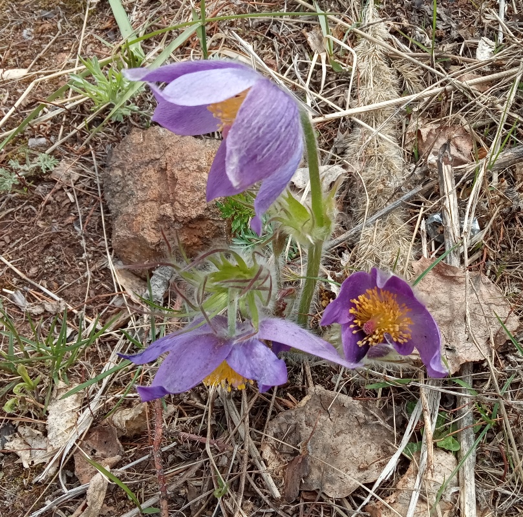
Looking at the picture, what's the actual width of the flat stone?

I'd say 0.048 m.

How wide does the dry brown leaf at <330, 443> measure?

Roughly 0.043 m.

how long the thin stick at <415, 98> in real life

Around 0.079 m, longest side.

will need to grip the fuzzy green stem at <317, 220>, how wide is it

Just about 0.003 m.

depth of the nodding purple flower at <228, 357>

0.210 m, roughly.

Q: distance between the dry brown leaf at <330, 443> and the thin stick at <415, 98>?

I get 0.133 m.

